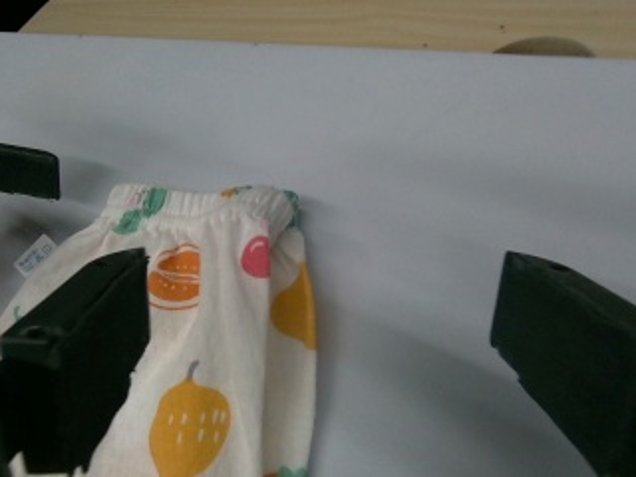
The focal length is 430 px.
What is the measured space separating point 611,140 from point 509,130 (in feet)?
0.104

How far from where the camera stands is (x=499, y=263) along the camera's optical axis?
0.147 metres

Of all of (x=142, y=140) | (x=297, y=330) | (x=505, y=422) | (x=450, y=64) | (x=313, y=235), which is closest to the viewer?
(x=505, y=422)

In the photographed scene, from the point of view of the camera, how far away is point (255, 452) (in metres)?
0.129

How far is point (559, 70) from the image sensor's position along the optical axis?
0.179 metres

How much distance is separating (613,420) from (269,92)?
206mm

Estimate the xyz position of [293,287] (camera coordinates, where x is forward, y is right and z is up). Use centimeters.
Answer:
(15.4, -0.9, -1.7)

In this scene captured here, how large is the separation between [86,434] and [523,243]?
0.445ft

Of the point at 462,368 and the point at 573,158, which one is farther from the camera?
the point at 573,158

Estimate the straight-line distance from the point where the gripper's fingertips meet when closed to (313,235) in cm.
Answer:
6.3

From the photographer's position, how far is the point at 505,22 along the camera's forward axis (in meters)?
0.233

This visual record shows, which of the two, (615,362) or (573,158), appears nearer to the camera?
(615,362)

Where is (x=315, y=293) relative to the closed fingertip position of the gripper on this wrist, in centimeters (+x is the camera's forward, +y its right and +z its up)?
(5.0, 0.0, -1.4)

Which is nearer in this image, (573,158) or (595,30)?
(573,158)

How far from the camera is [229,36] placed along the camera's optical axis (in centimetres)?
31.6

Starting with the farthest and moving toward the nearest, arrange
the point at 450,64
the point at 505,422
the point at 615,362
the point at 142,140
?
the point at 142,140, the point at 450,64, the point at 505,422, the point at 615,362

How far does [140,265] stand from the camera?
90mm

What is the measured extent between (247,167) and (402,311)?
0.103m

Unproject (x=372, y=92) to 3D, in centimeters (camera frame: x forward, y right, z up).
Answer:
(20.6, 2.5, 6.9)

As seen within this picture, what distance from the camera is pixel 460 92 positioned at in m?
0.189

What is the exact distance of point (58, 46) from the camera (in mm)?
359

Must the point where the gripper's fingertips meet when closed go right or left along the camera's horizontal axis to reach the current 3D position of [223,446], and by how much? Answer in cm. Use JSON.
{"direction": "left", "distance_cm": 2.7}

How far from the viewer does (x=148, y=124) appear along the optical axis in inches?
9.97

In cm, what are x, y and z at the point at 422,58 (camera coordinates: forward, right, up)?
(20.6, 4.8, 8.4)

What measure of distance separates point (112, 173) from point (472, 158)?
0.190 m

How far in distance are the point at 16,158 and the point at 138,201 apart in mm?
79

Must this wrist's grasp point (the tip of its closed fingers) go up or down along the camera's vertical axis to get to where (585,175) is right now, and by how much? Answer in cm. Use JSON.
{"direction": "up", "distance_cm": 2.8}
